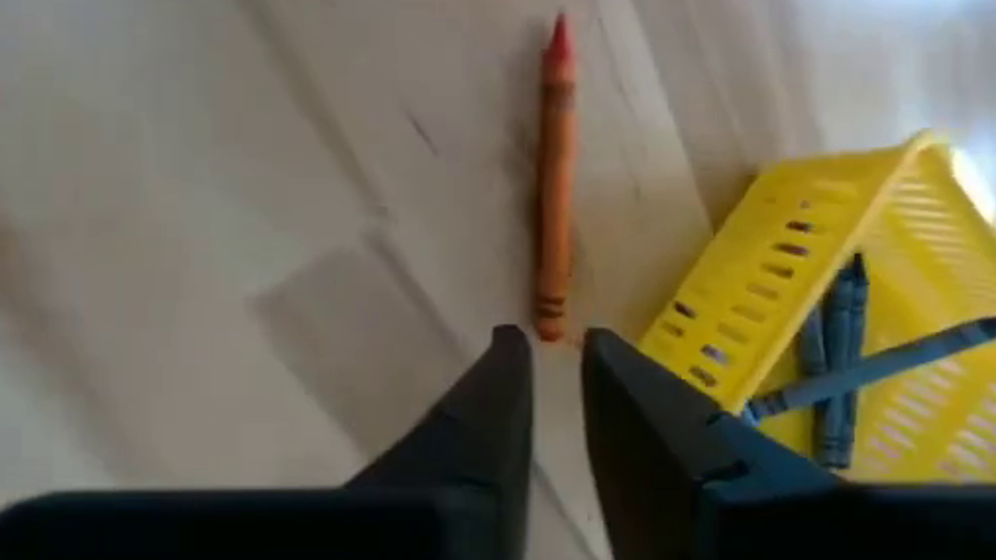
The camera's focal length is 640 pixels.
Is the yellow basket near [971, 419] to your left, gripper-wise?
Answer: Nope
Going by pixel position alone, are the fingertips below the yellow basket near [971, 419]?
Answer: Nope
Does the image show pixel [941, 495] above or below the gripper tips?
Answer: Below
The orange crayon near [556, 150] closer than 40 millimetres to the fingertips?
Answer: Nope
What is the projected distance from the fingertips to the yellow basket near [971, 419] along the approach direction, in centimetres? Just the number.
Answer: 10.9
